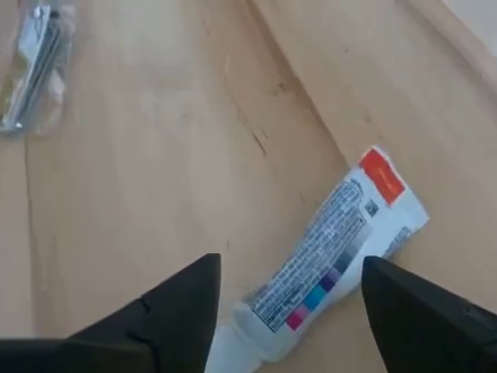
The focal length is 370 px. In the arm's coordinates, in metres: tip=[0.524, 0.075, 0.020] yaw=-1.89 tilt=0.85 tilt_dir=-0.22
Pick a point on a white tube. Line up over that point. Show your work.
White tube: at (327, 262)
Spot straight below the gripper: (301, 274)
Error right in the picture: about 0.008 m
Error up in the picture: about 0.005 m
Picture right, in the arm's axes = (cos(yaw), sin(yaw)) = (cos(-1.89), sin(-1.89)) = (-0.314, -0.949)
Picture up, in the arm's axes = (-sin(yaw), cos(yaw)) = (0.949, -0.314)
Move = error right * picture right + error up * picture up = 0.008 * (-0.314, -0.949) + 0.005 * (0.949, -0.314) = (0.002, -0.009) m
Target = tip + move = (0.524, 0.075) + (0.002, -0.009) = (0.526, 0.066) m
Distance to move = sqrt(0.002^2 + (-0.009)^2) = 0.009 m
Lined up before the move (within 0.02 m)? 0.009 < 0.02, so yes
